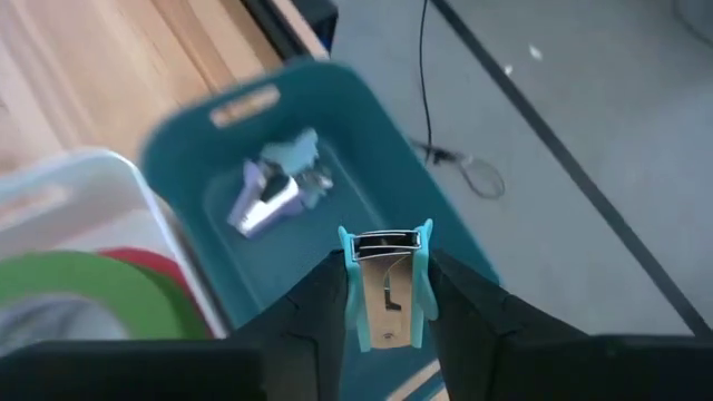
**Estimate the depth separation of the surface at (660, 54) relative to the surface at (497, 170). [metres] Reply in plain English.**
In this image, the surface at (660, 54) is behind the surface at (497, 170) by roughly 0.32 meters.

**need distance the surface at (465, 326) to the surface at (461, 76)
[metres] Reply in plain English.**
Taking depth into account, the surface at (465, 326) and the surface at (461, 76) are 1.44 meters apart.

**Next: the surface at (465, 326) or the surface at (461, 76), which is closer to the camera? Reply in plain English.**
Checking the surface at (465, 326) against the surface at (461, 76), the one with less depth is the surface at (465, 326).

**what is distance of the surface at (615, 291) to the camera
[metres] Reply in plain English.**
In camera coordinates, the surface at (615, 291) has a depth of 1.22 meters.

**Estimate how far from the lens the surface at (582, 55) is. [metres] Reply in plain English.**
The distance from the camera to the surface at (582, 55) comes out to 1.51 meters.

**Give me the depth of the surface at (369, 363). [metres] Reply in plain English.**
The distance from the camera to the surface at (369, 363) comes out to 0.25 meters.

